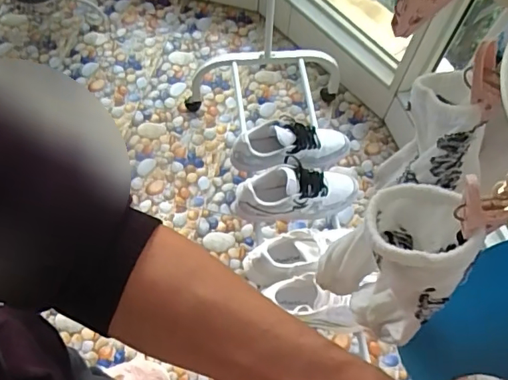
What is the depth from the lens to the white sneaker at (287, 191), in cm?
116.7
